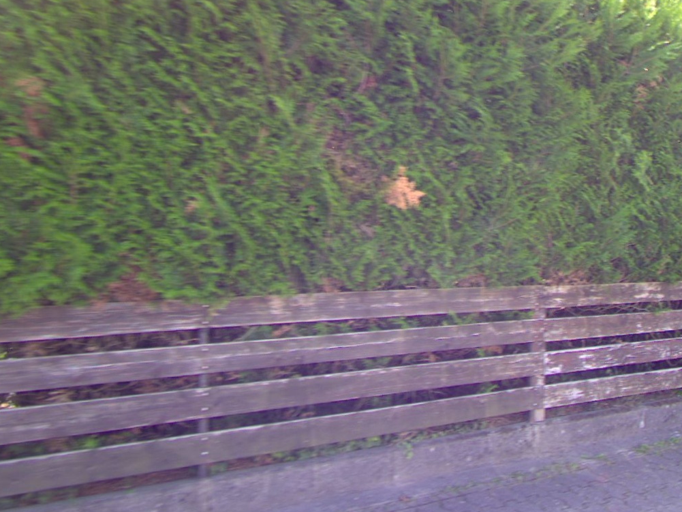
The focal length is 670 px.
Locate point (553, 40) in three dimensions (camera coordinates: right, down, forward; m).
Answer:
(1.20, -1.17, 3.66)

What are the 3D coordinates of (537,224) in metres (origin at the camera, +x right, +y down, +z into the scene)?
(1.22, -0.19, 4.07)

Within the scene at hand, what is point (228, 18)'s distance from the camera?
3.07 metres

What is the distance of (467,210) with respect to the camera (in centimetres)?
387

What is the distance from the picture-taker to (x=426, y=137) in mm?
3639

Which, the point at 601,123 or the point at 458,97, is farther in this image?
the point at 601,123

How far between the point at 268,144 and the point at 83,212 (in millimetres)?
855

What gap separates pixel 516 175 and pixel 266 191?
1.56m

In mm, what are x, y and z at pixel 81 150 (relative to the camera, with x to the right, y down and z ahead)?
(-1086, -431, 2918)

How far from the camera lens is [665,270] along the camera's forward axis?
14.9 feet

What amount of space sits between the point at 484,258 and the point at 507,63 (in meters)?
1.09

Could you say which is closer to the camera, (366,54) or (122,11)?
(122,11)

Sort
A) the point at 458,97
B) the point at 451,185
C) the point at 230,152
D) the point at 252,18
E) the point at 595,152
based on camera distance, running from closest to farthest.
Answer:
the point at 252,18 < the point at 230,152 < the point at 458,97 < the point at 451,185 < the point at 595,152

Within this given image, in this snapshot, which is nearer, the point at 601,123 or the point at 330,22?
the point at 330,22

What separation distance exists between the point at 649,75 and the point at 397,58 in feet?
6.08

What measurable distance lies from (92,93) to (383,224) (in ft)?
5.12

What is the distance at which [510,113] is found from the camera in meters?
3.79

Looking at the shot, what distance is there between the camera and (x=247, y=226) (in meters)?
3.22

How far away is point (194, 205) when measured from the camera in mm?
3122

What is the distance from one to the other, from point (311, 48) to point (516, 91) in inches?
51.7

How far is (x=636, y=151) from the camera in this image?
433 centimetres

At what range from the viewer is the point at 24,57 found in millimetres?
2663

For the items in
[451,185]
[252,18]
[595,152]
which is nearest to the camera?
[252,18]
